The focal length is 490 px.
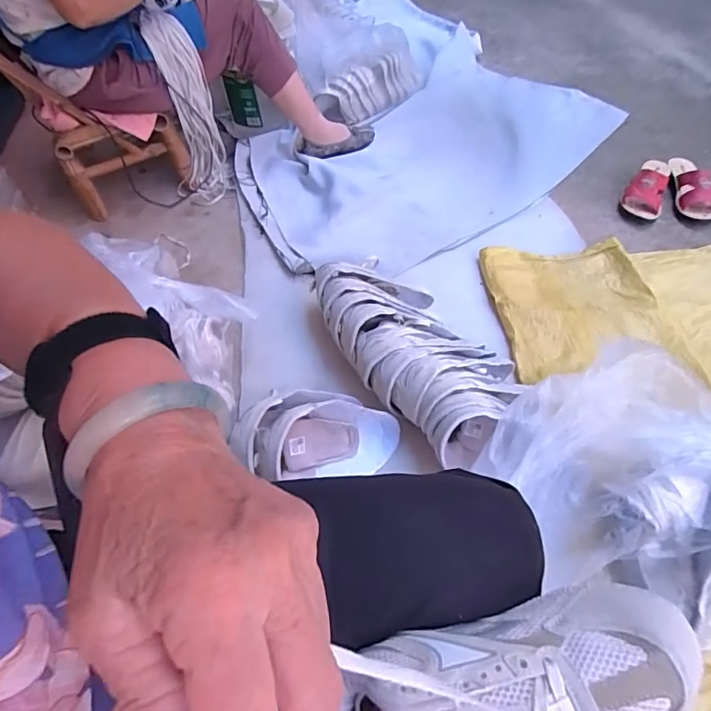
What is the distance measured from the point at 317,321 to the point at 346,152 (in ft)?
1.88

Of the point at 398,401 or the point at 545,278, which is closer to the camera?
the point at 398,401

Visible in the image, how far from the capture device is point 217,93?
55.46 inches

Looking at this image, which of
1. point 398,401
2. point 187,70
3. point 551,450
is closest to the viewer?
point 551,450

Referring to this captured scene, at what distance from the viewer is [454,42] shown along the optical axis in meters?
1.46

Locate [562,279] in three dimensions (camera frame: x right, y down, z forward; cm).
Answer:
(43.2, -16.7, 102.7)

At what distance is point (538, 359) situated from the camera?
35.92 inches

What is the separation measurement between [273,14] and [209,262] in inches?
26.03

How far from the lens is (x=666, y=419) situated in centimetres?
65.1

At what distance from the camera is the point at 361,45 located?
4.593 feet

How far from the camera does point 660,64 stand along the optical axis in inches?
63.48

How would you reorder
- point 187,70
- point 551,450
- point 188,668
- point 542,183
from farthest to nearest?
point 542,183 > point 187,70 > point 551,450 > point 188,668

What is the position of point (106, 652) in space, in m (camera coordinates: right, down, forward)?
(-0.073, 0.085, 0.154)

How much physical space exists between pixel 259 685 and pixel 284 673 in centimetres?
1.1

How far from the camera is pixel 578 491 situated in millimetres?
707

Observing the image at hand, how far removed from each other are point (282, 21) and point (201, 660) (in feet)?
4.61

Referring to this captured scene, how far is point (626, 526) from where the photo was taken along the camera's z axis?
24.91 inches

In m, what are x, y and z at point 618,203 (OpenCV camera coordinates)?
(0.638, -0.376, 1.170)

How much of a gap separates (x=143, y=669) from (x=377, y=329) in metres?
0.70

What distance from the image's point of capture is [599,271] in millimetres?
1021

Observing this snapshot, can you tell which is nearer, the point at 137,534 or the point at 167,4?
the point at 137,534

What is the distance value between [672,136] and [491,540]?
4.837 feet

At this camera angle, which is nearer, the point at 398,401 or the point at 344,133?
the point at 398,401
